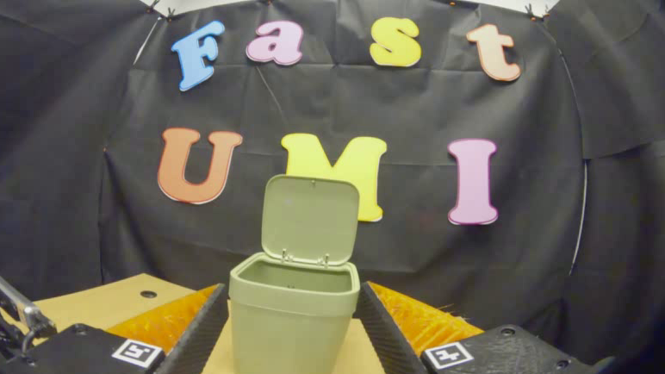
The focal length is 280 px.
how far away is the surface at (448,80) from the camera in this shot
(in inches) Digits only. 32.8
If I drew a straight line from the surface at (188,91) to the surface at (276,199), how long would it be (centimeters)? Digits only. 73.4
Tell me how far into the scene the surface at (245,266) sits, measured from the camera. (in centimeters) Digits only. 45.2
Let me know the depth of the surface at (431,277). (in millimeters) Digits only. 791
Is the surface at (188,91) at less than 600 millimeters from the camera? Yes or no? No.
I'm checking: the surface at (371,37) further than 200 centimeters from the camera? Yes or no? No.
